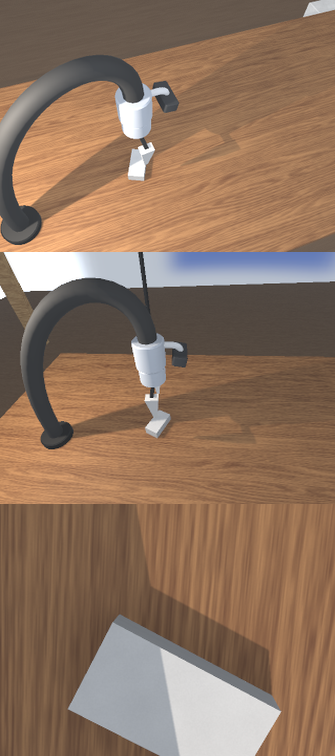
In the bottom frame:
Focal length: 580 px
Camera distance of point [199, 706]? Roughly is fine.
0.24 meters

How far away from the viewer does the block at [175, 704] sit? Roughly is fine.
0.24 meters

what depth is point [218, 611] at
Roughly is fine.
0.26 meters

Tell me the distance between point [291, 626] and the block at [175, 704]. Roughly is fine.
0.06 meters

